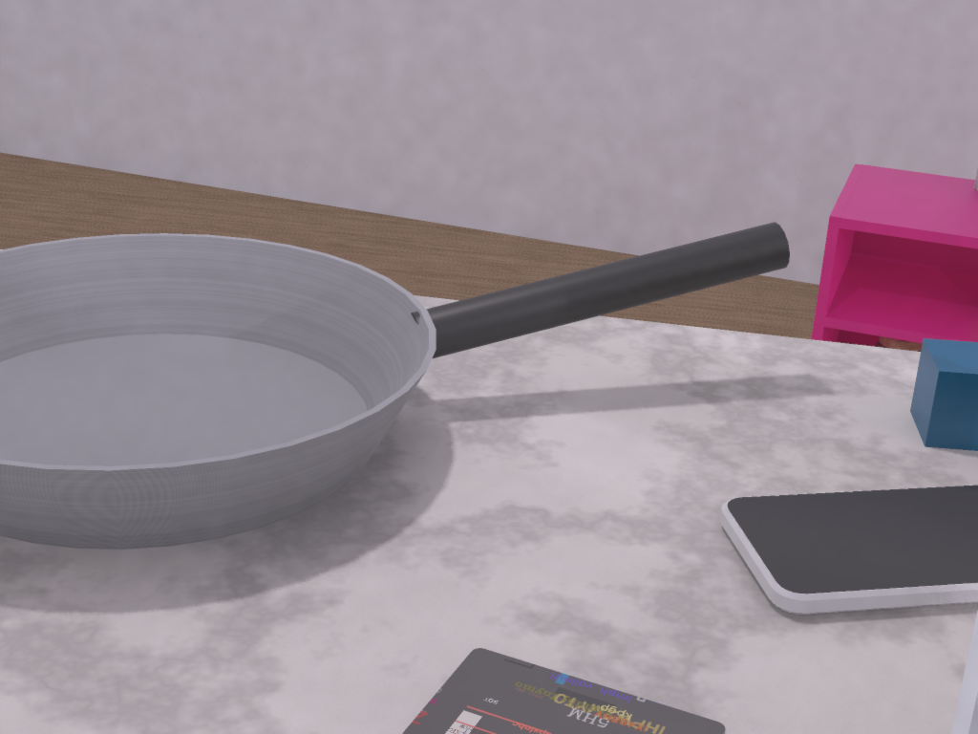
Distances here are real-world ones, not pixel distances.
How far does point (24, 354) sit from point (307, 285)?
5.19 inches

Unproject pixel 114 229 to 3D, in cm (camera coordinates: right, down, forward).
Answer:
(-92.6, -33.9, 364.7)

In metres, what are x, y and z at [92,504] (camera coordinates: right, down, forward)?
(-0.136, 0.047, 0.508)

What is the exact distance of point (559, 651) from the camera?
1.597 ft

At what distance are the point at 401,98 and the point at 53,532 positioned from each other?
327.6 centimetres

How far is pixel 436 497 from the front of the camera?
1.894 ft

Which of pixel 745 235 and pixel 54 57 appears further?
pixel 54 57

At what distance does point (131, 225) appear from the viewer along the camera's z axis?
3.686 meters

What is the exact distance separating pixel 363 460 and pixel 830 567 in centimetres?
18.2

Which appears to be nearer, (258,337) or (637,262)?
(637,262)

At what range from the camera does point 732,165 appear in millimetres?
3492

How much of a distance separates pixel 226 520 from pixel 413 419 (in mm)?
127

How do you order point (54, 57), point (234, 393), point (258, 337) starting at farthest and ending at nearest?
point (54, 57) > point (258, 337) > point (234, 393)

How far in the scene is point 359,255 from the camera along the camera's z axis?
3.561 meters

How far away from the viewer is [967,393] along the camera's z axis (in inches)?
24.65

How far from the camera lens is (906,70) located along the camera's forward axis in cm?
327.6

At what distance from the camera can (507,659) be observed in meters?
0.480

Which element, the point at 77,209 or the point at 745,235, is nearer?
the point at 745,235

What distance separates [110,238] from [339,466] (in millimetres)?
214

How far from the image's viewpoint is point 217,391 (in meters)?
0.646

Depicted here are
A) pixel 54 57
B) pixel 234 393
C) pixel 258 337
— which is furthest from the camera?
pixel 54 57

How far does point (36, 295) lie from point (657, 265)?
0.285 metres

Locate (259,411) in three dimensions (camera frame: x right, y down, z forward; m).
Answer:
(-0.098, 0.019, 0.630)
